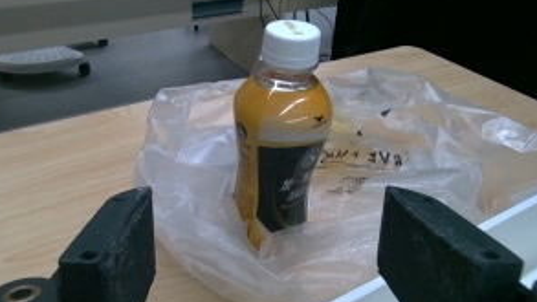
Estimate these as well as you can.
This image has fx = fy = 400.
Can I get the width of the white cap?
1 inch.
